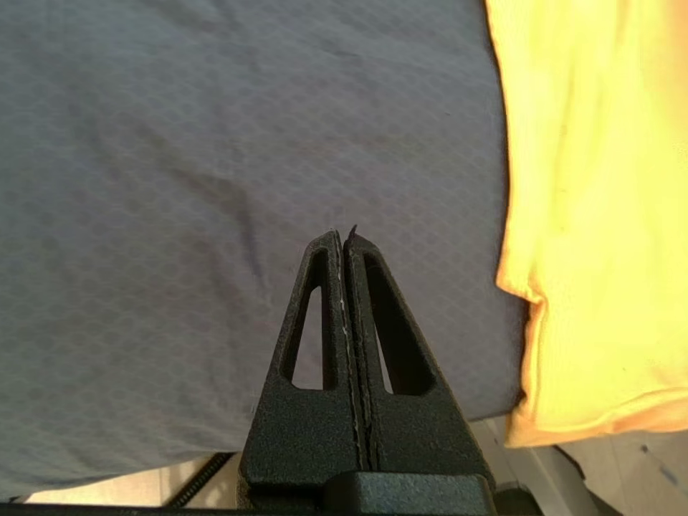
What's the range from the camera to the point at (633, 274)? 27.3 cm
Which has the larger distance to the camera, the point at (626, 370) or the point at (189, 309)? the point at (626, 370)
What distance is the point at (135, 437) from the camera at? 19.7 cm
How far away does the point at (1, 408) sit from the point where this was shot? 17.0 cm
